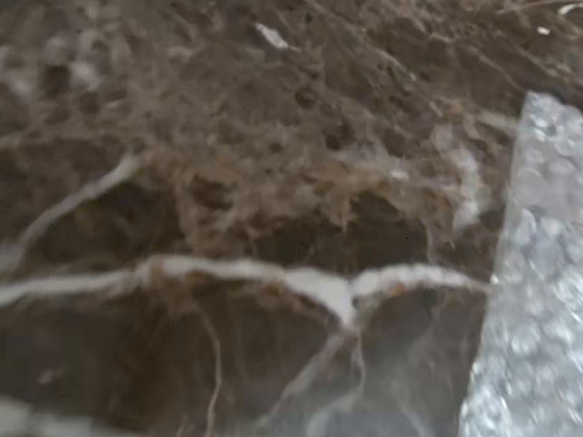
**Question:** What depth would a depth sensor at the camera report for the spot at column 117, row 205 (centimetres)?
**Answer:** Roughly 12.0 cm

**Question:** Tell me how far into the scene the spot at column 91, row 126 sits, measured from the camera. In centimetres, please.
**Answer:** Roughly 11.9 cm

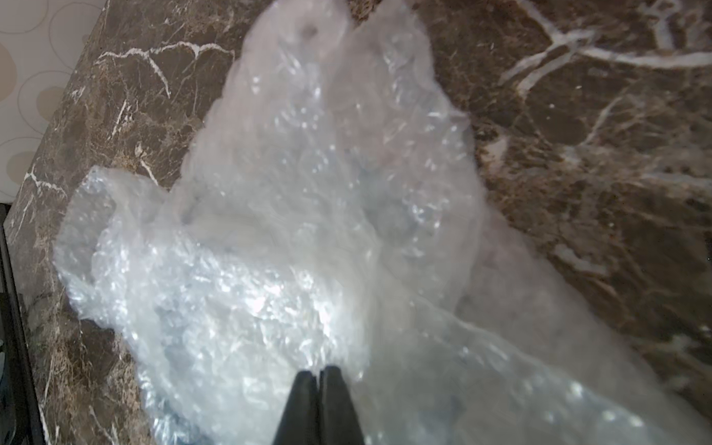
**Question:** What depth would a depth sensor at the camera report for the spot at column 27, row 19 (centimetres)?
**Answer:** Roughly 42.8 cm

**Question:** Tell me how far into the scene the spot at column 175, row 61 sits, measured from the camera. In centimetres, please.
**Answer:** Roughly 29.6 cm

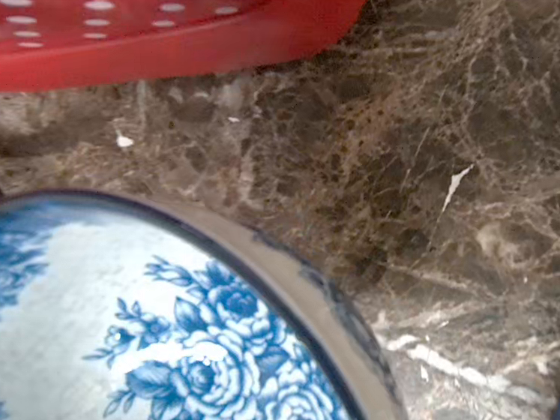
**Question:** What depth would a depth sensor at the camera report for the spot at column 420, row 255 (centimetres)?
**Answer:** Roughly 17.8 cm

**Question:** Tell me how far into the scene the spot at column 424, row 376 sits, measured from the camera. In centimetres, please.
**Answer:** Roughly 18.1 cm

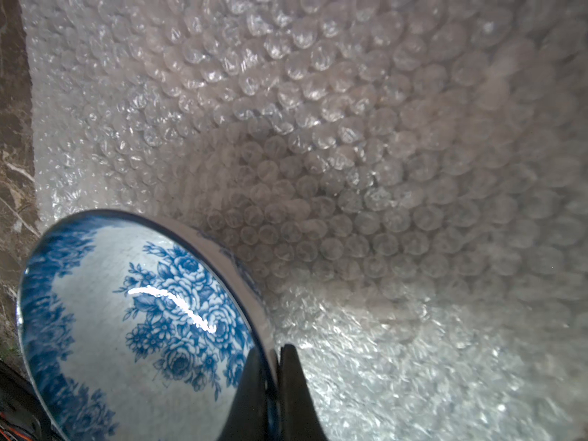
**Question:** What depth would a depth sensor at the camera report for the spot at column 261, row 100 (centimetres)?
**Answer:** Roughly 10.7 cm

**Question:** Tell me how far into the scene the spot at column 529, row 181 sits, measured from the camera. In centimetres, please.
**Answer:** Roughly 9.4 cm

